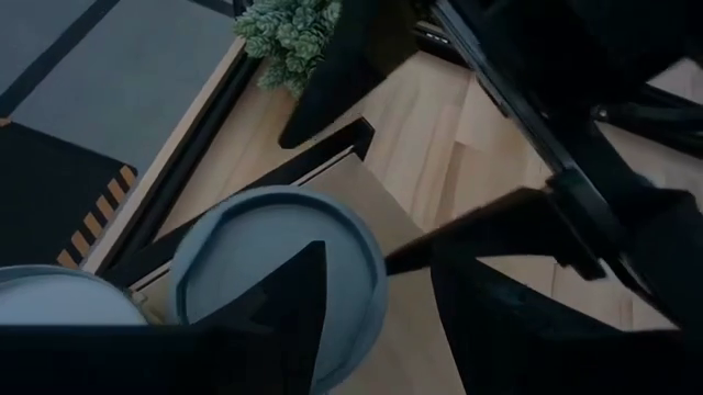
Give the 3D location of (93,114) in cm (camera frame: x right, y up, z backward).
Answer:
(-92.3, 30.7, -125.0)

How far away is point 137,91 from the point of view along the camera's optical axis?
131.3 centimetres

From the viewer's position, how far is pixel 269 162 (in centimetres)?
37.0

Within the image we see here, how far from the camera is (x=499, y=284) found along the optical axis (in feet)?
0.252

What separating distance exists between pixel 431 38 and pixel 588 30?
40.0cm

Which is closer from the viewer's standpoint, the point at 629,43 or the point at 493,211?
the point at 629,43

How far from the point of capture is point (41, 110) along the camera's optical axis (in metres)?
1.225

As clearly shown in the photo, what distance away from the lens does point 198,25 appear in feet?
4.844

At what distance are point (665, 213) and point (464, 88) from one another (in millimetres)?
393

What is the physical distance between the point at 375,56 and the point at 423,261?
8.3 cm

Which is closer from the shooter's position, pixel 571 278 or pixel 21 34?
pixel 571 278

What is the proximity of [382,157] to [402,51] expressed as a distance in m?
0.242

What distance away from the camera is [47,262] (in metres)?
1.036

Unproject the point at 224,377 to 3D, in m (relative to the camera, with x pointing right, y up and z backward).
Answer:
(-0.014, -0.019, -0.038)

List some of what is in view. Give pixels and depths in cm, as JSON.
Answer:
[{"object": "small green plant", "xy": [288, 31], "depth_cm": 29.3}]

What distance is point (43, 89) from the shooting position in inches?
49.52

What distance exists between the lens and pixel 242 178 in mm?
359

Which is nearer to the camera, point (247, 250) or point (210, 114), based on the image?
point (247, 250)
